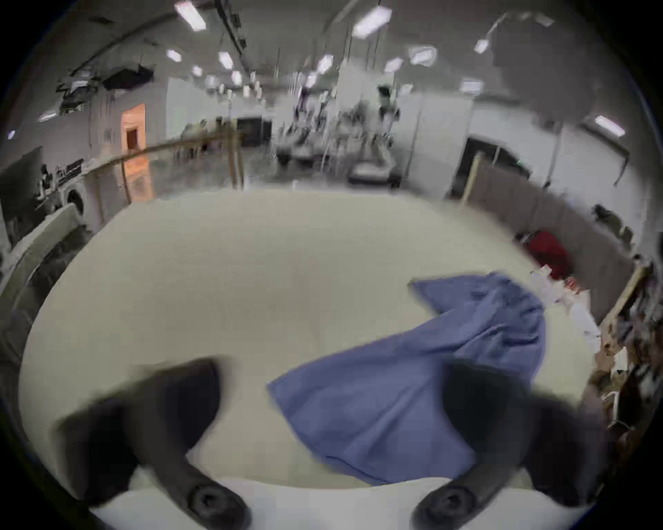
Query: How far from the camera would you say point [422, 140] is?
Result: 2522 millimetres
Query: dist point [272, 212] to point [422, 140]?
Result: 3152 millimetres
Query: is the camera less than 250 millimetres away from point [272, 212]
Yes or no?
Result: No
